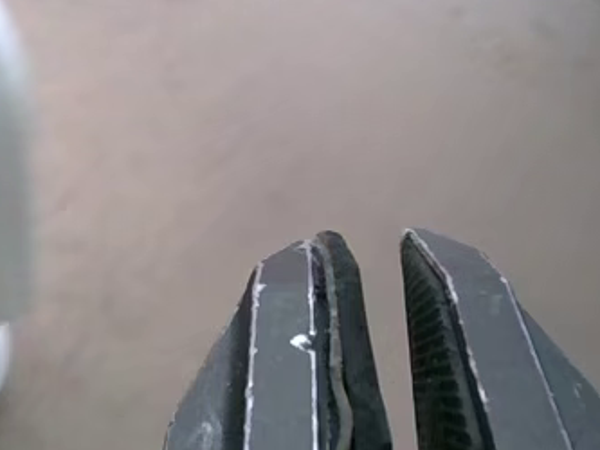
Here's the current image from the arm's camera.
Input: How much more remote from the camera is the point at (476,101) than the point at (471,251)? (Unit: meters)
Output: 0.105 meters.
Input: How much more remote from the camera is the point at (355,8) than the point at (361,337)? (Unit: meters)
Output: 0.131 meters.
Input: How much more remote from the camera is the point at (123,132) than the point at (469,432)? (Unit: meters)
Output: 0.133 meters.
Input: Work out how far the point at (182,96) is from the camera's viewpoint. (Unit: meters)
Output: 0.199 meters.
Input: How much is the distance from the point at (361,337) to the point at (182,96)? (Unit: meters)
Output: 0.140 meters.
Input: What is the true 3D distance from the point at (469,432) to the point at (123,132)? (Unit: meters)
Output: 0.154 meters.
